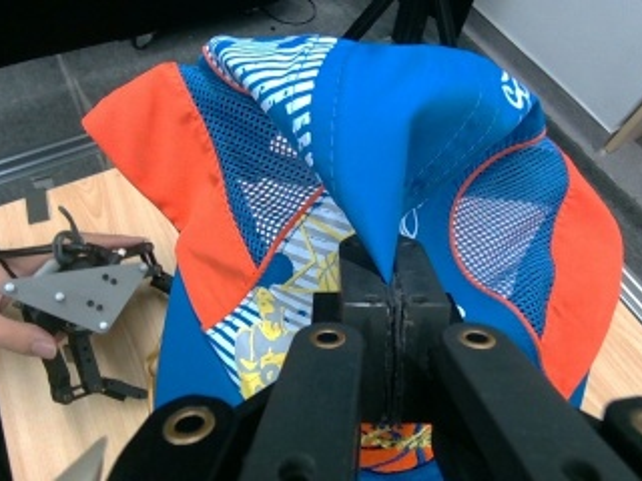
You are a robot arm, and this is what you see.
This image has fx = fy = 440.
[request] I want to know how far pixel (69, 35) is from the camera. Round it.
[reply] The depth is 1.3 m.
[request] I want to know how far pixel (418, 29) is from the camera. Round it.
[reply] The depth is 1.4 m.
[request] I want to know how far pixel (81, 159) is from the camera. Round it.
[reply] The depth is 1.3 m.
[request] I want to know how far pixel (546, 91) is from the camera. Round it.
[reply] The depth is 1.5 m.
